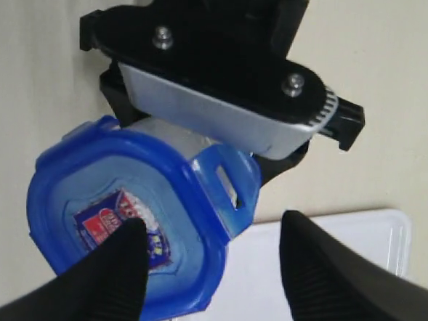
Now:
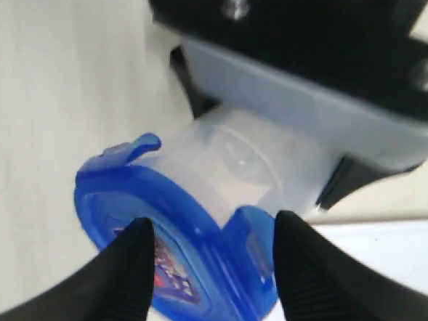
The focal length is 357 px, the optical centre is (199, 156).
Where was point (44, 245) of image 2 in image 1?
out of view
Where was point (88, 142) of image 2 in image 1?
[20, 164]
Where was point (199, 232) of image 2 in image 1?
moved
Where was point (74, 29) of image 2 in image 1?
[6, 66]
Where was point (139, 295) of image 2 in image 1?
on the gripper
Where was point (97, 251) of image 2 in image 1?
[31, 267]
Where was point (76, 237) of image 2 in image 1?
[10, 255]
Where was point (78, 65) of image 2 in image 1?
[10, 96]
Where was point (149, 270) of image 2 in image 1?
on the gripper
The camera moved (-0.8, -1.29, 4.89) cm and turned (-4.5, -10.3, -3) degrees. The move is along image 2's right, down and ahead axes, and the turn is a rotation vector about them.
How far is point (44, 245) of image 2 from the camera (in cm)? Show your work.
In image 1: out of view, so can't triangulate
Depth ≈ 28.2 cm
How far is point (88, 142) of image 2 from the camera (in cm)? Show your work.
In image 1: (20, 164)
Lens distortion: small
With the camera's turn undone = (20, 164) rotated by (4.5, 10.3, 3) degrees = (95, 129)
Shift in y = 129 - 142 = -13 px
Pixels from centre = 129 - 156 = -27 px
Depth = (focal length · move down - pixels from centre · move ahead) / shift = (357 · (-1.29) - (-27) · 4.89) / (-13) = (-460.53 - (-132.03)) / (-13) = -328.5 / (-13) = 25.3 cm
